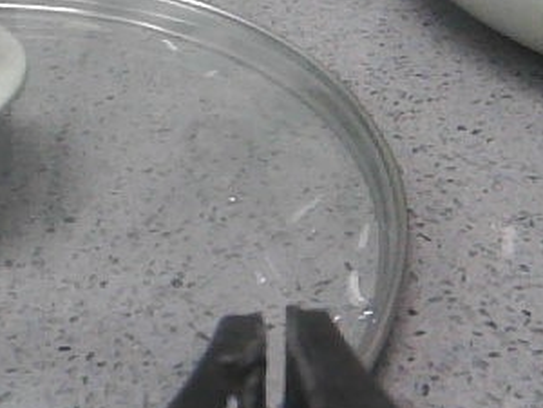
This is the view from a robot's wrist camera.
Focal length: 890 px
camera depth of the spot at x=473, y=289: 0.206 meters
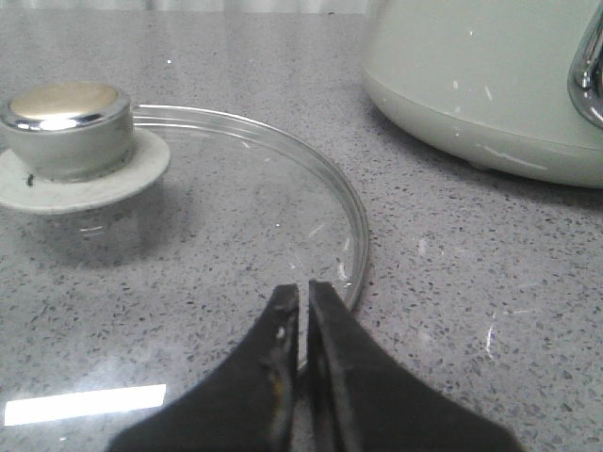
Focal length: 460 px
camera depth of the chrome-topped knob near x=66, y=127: 0.172 meters
